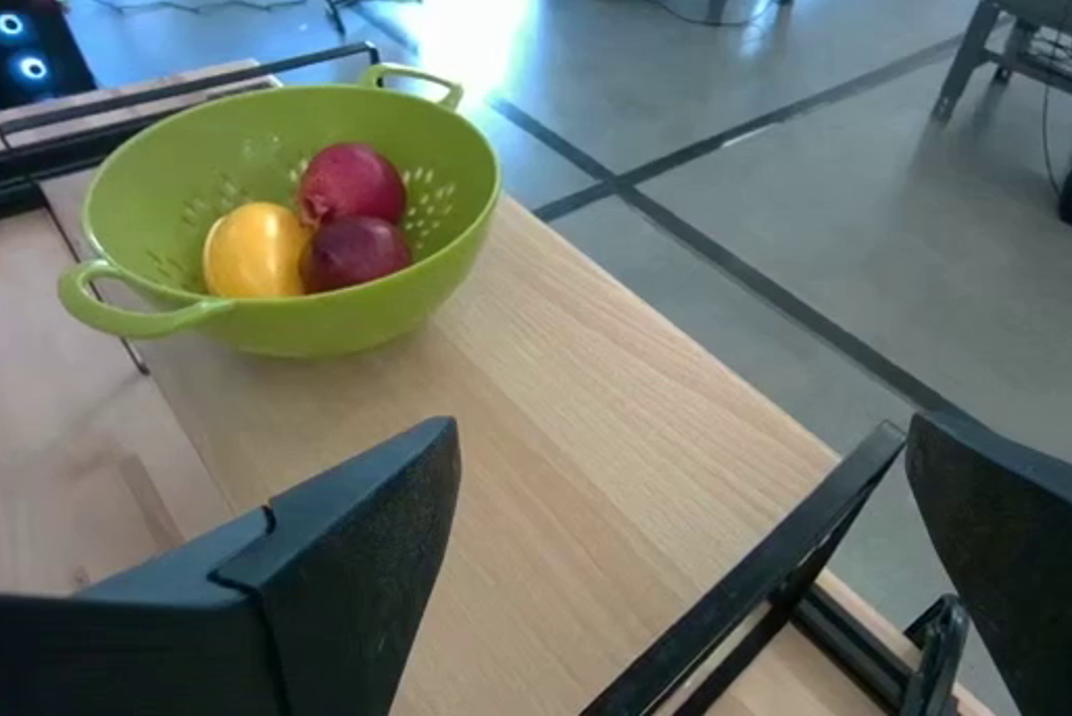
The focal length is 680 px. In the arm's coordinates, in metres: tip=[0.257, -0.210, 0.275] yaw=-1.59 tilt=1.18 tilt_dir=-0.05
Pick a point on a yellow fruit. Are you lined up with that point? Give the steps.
Yellow fruit: at (257, 236)
Spot straight below the gripper: (650, 694)
Gap right in the picture ≈ -0.162 m
Gap up in the picture ≈ 0.164 m
Picture right, in the arm's axes = (cos(yaw), sin(yaw)) = (cos(-1.59), sin(-1.59)) = (-0.019, -1.000)
Picture up, in the arm's axes = (-sin(yaw), cos(yaw)) = (1.000, -0.019)
Move = gap right · picture right + gap up · picture up = -0.162 · (-0.019, -1.000) + 0.164 · (1.000, -0.019) = (0.167, 0.159) m
Goal = tip + move = (0.257, -0.210) + (0.167, 0.159) = (0.424, -0.051) m
Distance to move = √(0.167² + 0.159²) = 0.231 m
Lined up (within 0.02 m)? 0.231 ≥ 0.02, so no
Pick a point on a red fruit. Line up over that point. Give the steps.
Red fruit: at (351, 186)
Spot straight below the gripper: (650, 694)
Gap right in the picture ≈ -0.131 m
Gap up in the picture ≈ 0.195 m
Picture right, in the arm's axes = (cos(yaw), sin(yaw)) = (cos(-1.59), sin(-1.59)) = (-0.019, -1.000)
Picture up, in the arm's axes = (-sin(yaw), cos(yaw)) = (1.000, -0.019)
Move = gap right · picture right + gap up · picture up = -0.131 · (-0.019, -1.000) + 0.195 · (1.000, -0.019) = (0.197, 0.127) m
Goal = tip + move = (0.257, -0.210) + (0.197, 0.127) = (0.454, -0.083) m
Distance to move = √(0.197² + 0.127²) = 0.234 m
Lined up before the move (within 0.02 m)? 0.234 ≥ 0.02, so no
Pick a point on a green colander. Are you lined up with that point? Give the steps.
Green colander: at (215, 159)
Spot straight below the gripper: (650, 694)
Gap right in the picture ≈ -0.194 m
Gap up in the picture ≈ 0.206 m
Picture right, in the arm's axes = (cos(yaw), sin(yaw)) = (cos(-1.59), sin(-1.59)) = (-0.019, -1.000)
Picture up, in the arm's axes = (-sin(yaw), cos(yaw)) = (1.000, -0.019)
Move = gap right · picture right + gap up · picture up = -0.194 · (-0.019, -1.000) + 0.206 · (1.000, -0.019) = (0.210, 0.190) m
Goal = tip + move = (0.257, -0.210) + (0.210, 0.190) = (0.467, -0.020) m
Distance to move = √(0.210² + 0.190²) = 0.283 m
Lined up (within 0.02 m)? 0.283 ≥ 0.02, so no
